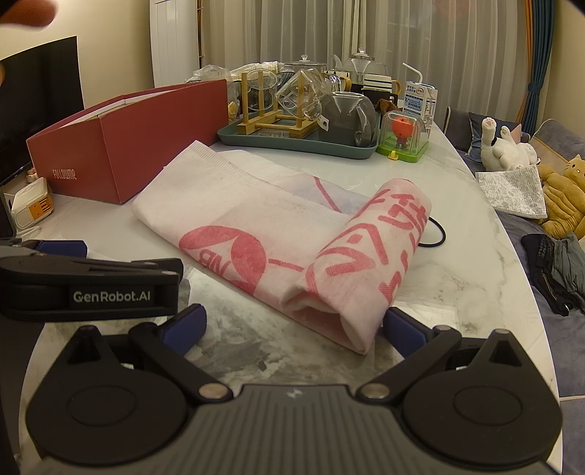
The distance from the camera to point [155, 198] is 21.3 centimetres.
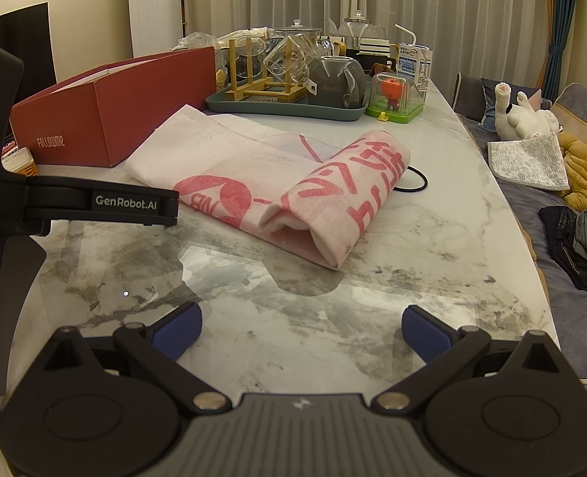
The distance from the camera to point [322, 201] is 17.3 centimetres.
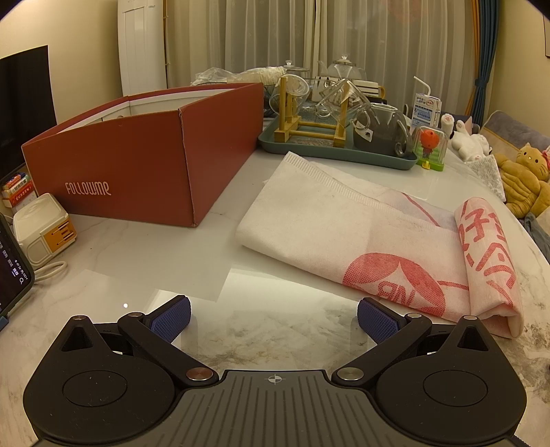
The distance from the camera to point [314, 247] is 18.9 centimetres.
